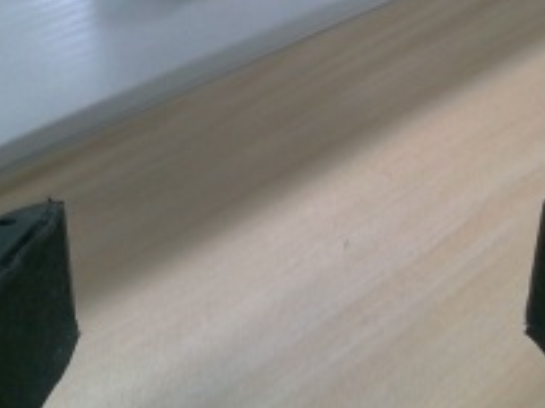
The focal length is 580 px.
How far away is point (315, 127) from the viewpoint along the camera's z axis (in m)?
0.20

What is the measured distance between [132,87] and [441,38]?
129mm

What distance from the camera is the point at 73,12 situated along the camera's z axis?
192mm

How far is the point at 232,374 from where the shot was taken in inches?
5.79

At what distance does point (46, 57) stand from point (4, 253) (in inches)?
4.74

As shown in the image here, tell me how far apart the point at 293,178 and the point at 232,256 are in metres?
0.04

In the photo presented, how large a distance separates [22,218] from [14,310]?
1.7cm

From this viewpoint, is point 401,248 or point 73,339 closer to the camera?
point 73,339

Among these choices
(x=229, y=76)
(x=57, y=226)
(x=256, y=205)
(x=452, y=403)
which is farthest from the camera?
(x=229, y=76)

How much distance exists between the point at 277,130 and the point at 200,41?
1.55 inches

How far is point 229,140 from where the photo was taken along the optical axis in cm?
18.8

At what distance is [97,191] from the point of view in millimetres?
169

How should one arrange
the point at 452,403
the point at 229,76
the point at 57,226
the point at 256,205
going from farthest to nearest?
the point at 229,76 → the point at 256,205 → the point at 452,403 → the point at 57,226

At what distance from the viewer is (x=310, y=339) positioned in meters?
0.16

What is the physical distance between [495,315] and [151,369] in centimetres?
9.7

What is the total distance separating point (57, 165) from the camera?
0.17m

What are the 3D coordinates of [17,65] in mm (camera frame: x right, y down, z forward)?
(-79, -43, 175)

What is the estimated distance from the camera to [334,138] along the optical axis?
19.6 centimetres

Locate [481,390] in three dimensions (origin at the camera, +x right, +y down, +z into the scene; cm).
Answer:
(5.5, 4.9, 15.6)

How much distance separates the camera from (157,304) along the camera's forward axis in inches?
6.04

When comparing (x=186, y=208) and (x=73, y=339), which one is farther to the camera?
(x=186, y=208)

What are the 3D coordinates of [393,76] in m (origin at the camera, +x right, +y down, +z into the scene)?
(0.045, -0.048, 0.218)

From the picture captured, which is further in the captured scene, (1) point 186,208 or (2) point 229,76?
(2) point 229,76
